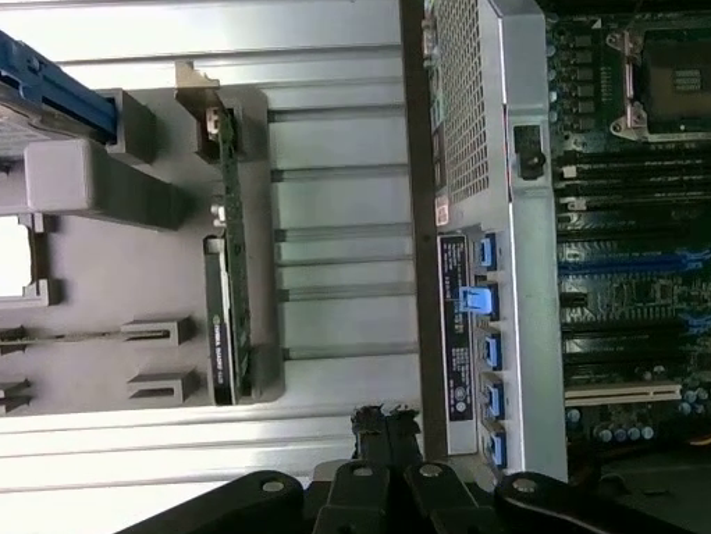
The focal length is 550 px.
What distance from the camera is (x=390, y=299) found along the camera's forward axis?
368 millimetres

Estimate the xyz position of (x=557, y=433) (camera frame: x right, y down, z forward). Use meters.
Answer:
(0.075, 0.062, 0.201)

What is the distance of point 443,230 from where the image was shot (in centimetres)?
33.5

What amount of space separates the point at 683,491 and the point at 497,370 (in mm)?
167

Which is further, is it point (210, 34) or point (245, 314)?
point (210, 34)

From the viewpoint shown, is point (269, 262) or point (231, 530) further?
point (269, 262)

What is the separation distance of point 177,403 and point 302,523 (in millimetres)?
262

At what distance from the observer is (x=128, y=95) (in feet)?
1.072

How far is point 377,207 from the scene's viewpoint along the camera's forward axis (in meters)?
0.366

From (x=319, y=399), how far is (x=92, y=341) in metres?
0.150

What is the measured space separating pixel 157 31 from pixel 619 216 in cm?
32.7

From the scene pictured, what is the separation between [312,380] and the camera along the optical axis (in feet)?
1.216

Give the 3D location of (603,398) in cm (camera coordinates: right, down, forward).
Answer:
(15.5, 8.3, 34.2)

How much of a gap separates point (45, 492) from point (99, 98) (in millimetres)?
268

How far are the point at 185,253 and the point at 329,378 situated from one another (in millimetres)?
127

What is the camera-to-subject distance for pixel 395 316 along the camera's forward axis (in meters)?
0.369

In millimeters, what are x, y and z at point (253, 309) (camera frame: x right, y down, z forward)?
(-67, 28, 362)

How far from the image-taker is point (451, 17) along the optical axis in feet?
0.902

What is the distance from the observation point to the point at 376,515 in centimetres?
8.9

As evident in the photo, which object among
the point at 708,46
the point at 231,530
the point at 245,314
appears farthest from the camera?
the point at 708,46

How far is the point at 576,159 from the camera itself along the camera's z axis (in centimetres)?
34.7

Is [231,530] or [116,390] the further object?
[116,390]

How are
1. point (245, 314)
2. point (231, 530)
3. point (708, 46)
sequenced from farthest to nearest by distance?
1. point (708, 46)
2. point (245, 314)
3. point (231, 530)
